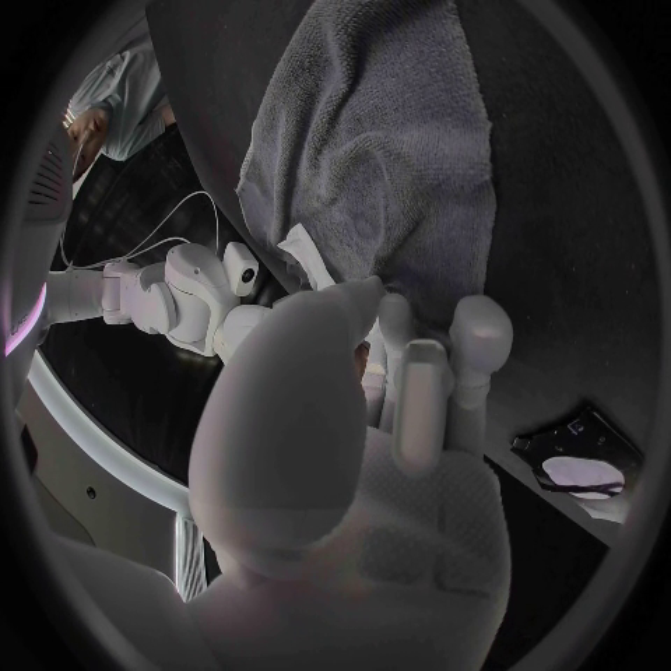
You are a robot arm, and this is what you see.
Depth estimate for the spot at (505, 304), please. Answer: 0.069 m or so.
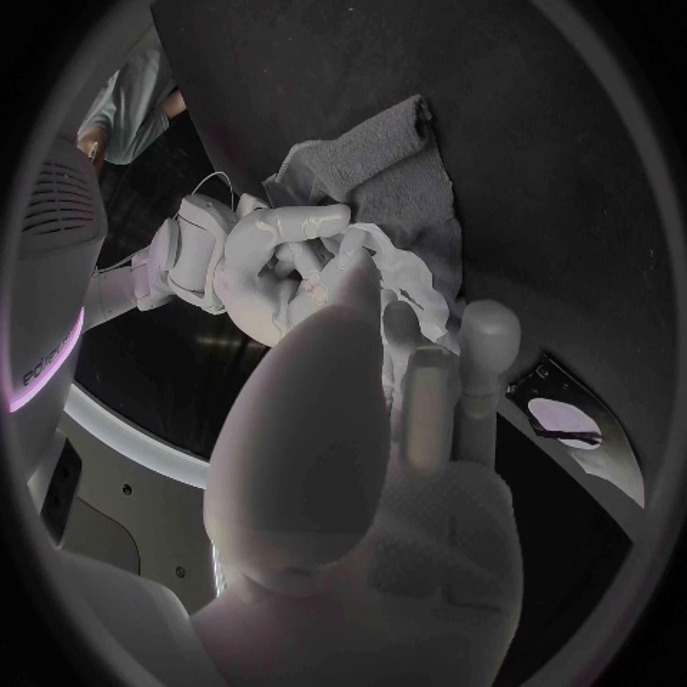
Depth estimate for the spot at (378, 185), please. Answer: 0.113 m or so.
